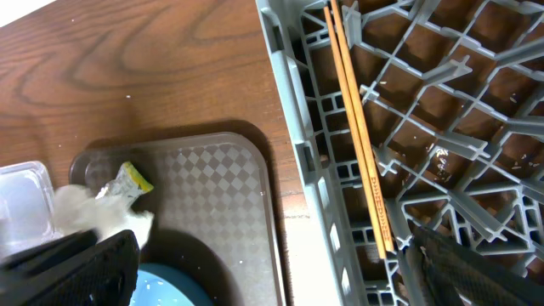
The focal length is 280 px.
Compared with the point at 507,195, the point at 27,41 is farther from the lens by 17 centimeters.
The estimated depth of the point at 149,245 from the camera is 38 centimeters.
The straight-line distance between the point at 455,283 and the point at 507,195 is 22 centimeters.
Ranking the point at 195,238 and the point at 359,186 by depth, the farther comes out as the point at 195,238.
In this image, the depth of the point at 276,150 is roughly 30 centimeters.
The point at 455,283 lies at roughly 7 centimeters from the camera.
